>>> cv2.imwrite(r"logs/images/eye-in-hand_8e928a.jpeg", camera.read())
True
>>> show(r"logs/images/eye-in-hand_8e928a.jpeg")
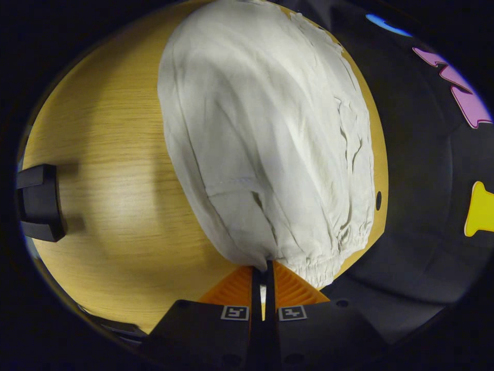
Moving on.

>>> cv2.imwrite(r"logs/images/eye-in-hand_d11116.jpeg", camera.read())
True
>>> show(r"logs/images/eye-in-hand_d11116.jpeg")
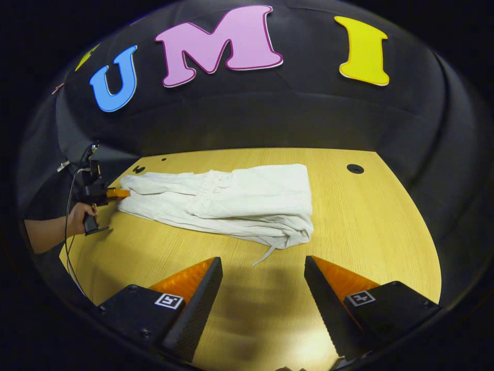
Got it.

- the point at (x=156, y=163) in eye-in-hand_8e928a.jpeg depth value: 0.10 m
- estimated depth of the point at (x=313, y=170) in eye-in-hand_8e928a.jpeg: 0.17 m
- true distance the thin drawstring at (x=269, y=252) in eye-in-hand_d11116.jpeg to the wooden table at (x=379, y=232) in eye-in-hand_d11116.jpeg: 0.24 m
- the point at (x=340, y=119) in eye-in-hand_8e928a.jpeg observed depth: 0.21 m
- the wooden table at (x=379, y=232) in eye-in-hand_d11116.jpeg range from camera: 0.25 m
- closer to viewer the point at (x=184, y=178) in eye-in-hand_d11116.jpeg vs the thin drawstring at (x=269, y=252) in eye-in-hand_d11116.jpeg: the thin drawstring at (x=269, y=252) in eye-in-hand_d11116.jpeg
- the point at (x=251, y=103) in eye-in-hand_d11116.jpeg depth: 0.46 m
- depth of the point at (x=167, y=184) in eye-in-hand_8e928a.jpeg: 0.11 m
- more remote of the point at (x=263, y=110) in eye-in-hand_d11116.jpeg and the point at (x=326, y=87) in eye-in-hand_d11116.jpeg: the point at (x=263, y=110) in eye-in-hand_d11116.jpeg
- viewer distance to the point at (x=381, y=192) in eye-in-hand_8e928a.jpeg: 0.33 m
